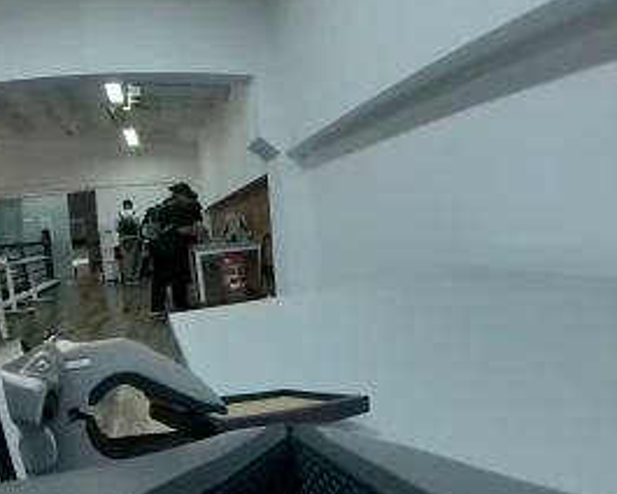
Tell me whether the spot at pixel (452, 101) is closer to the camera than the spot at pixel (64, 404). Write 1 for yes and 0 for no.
0
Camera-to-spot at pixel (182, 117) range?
16.1 feet
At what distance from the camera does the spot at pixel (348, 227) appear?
6.6 feet
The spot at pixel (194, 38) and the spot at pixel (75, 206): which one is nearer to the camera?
The spot at pixel (194, 38)
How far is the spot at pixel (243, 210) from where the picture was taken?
13.9 feet
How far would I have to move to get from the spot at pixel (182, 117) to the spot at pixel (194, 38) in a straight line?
9.5 feet
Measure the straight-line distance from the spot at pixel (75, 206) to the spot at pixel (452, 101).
16.6 feet
